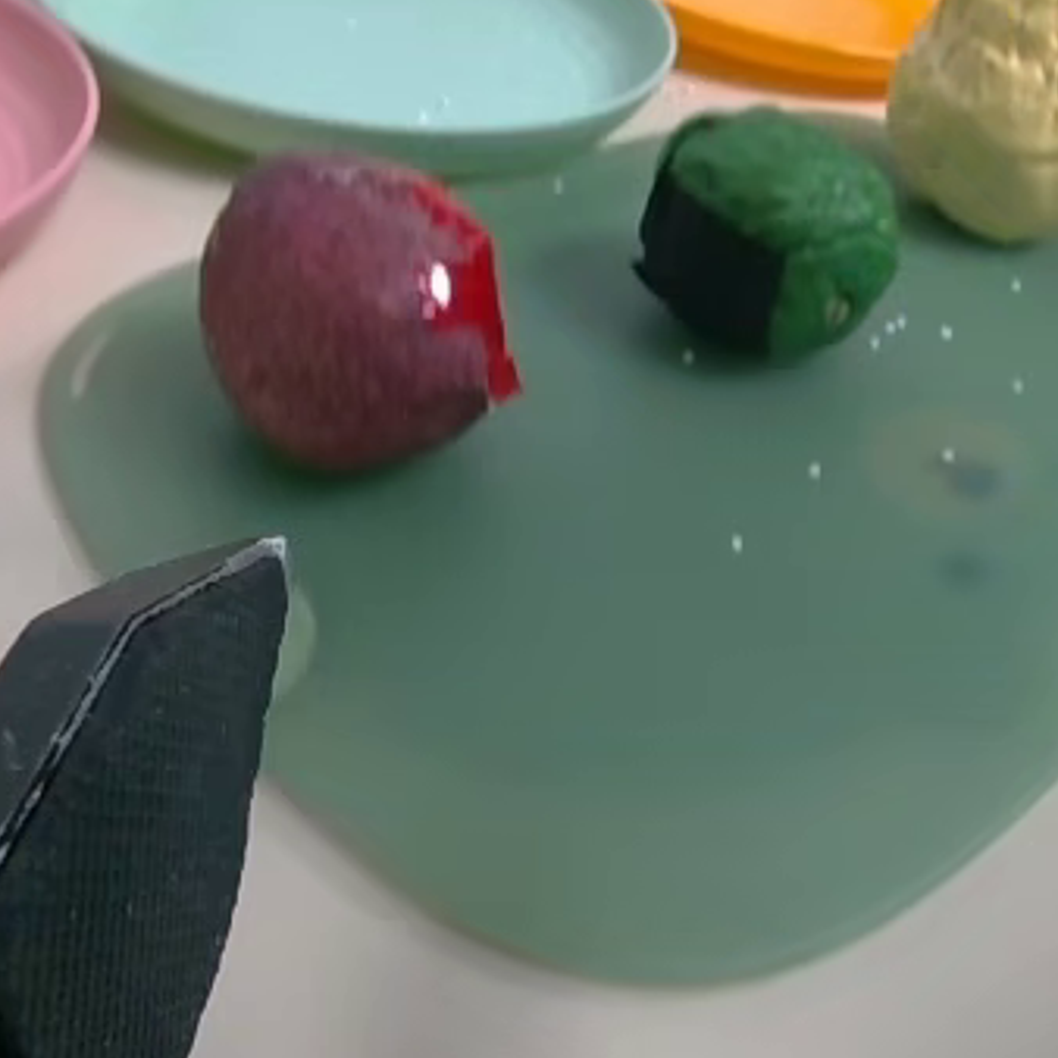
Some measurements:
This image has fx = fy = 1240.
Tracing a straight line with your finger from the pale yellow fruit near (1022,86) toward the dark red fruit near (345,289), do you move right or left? left
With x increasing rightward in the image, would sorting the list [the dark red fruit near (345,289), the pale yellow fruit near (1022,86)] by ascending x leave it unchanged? yes
